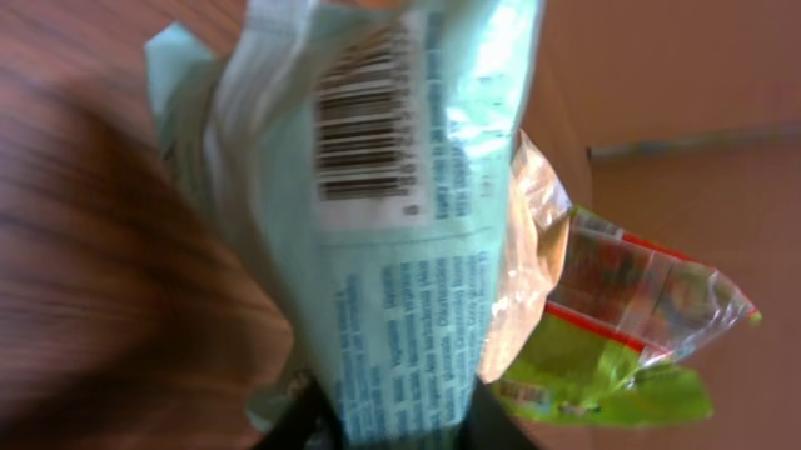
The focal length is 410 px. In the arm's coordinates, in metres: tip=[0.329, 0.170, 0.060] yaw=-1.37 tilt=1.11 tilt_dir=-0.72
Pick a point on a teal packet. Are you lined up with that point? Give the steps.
Teal packet: at (338, 131)
Going straight down, the gripper lands at: (216, 346)
Offset right in the image ≈ -0.036 m, after correcting for the viewing angle (in raw pixels, the point is right of the landing spot)
Offset up in the image ≈ 0.044 m
Image right, in the arm's axes = (cos(yaw), sin(yaw)) = (cos(-1.37), sin(-1.37)) = (0.199, -0.980)
Image up, in the arm's axes = (-sin(yaw), cos(yaw)) = (0.980, 0.199)
Move = offset right × image right + offset up × image up = -0.036 × (0.199, -0.980) + 0.044 × (0.980, 0.199) = (0.036, 0.044) m
Target = tip + move = (0.329, 0.170) + (0.036, 0.044) = (0.365, 0.214) m
Length of the move = √(0.036² + 0.044²) = 0.057 m
Lined up (within 0.02 m)? 0.057 ≥ 0.02, so no
